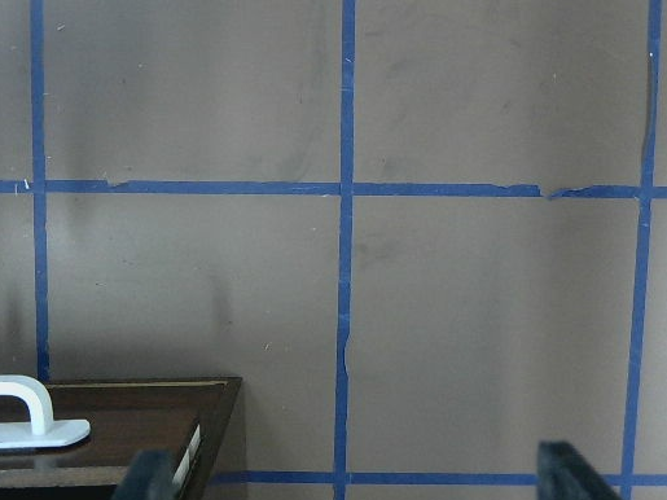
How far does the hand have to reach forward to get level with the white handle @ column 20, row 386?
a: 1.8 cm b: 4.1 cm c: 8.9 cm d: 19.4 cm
d: 19.4 cm
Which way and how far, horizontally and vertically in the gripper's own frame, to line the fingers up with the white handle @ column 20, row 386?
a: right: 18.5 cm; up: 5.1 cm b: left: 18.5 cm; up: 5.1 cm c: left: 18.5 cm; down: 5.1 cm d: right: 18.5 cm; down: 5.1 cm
c: left: 18.5 cm; down: 5.1 cm
